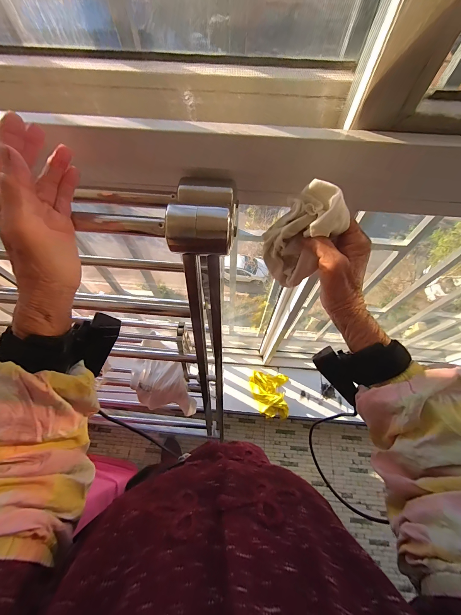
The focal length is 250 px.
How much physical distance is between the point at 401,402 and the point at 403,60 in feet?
0.962

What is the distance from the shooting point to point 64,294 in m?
0.236

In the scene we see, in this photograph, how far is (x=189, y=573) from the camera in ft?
0.506

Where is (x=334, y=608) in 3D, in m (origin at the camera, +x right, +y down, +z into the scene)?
(0.058, 0.168, 0.140)

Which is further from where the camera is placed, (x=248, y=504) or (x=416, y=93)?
(x=416, y=93)

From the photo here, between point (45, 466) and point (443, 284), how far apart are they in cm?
118.4

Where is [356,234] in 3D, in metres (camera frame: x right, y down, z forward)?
(0.133, -0.078, 0.267)

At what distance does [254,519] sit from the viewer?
192 mm

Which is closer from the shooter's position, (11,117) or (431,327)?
(11,117)

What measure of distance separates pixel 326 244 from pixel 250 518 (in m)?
0.255

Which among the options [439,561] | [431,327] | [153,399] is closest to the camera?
[439,561]

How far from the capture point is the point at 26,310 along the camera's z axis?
8.44 inches

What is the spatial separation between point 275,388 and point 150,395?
0.663m

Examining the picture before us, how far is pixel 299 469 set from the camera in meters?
1.116

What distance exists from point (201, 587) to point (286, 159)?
381 mm

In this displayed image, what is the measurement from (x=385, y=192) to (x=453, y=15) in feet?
0.501

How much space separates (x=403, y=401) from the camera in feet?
0.739

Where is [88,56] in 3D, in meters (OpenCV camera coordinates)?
(-0.154, -0.274, 0.275)

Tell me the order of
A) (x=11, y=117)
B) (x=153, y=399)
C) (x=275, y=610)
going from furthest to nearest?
(x=153, y=399) → (x=11, y=117) → (x=275, y=610)

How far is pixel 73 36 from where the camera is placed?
270mm

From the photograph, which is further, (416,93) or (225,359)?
(225,359)

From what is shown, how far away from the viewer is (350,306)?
0.273m

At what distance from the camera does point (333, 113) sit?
11.46 inches
